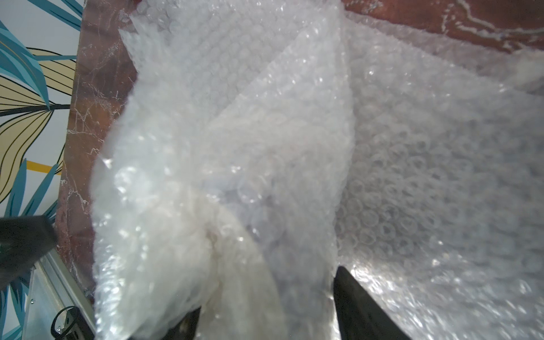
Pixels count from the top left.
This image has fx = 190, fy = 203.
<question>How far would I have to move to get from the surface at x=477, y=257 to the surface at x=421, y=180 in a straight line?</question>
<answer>Around 4.4 centimeters.</answer>
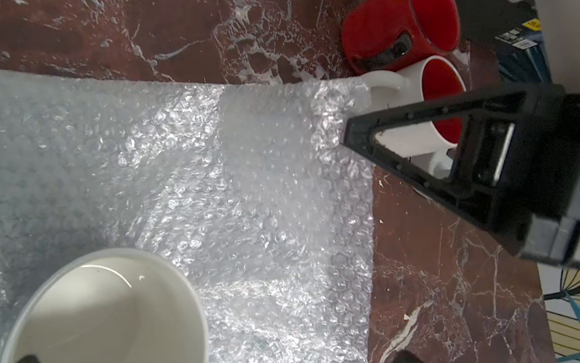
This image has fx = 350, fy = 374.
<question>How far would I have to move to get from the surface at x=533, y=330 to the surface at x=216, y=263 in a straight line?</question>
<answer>Around 56.5 centimeters.</answer>
